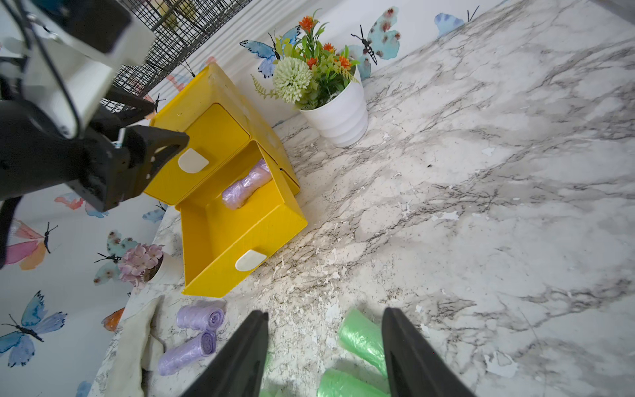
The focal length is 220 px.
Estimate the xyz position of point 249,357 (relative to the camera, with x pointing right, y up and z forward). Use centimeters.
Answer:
(-2.5, -5.4, 8.0)

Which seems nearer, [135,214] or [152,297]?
[152,297]

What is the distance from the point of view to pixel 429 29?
1.570 feet

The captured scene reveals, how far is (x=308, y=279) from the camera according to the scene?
366 millimetres

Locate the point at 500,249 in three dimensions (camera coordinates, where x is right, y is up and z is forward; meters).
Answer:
(0.211, -0.057, 0.259)

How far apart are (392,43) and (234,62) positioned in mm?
369

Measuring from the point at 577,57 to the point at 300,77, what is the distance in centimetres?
40.3

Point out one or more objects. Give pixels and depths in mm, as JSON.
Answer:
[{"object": "yellow drawer chest", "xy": [213, 89], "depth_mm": 346}, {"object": "green rolls", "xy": [363, 338], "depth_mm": 257}]

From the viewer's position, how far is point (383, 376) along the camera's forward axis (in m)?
0.25

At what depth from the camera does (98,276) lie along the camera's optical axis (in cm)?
63.2

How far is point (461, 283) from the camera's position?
262 mm

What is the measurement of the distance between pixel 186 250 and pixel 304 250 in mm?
188

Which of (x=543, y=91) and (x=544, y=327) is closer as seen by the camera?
(x=544, y=327)

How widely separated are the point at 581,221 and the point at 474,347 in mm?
170

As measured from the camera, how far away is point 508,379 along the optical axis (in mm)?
209

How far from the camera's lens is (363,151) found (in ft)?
1.45

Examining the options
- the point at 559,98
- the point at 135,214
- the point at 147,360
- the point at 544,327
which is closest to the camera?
the point at 544,327

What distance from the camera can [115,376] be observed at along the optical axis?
47.5cm
